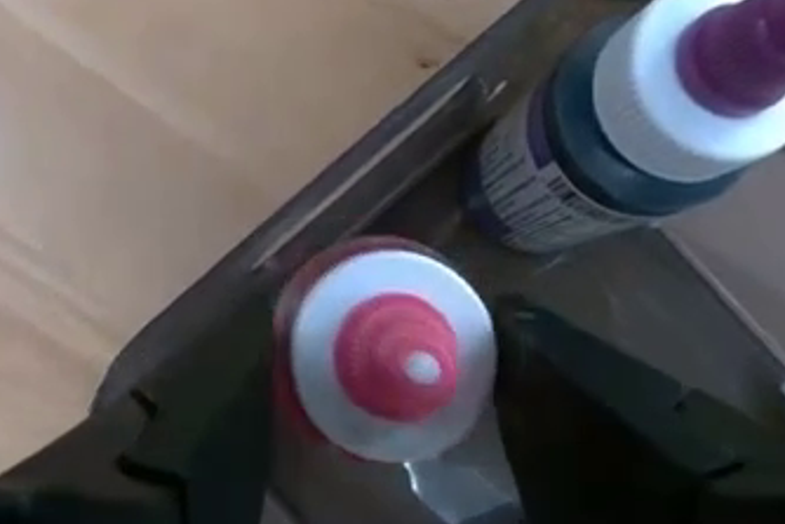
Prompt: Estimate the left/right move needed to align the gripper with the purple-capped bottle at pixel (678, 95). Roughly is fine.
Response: right: 0.04 meters

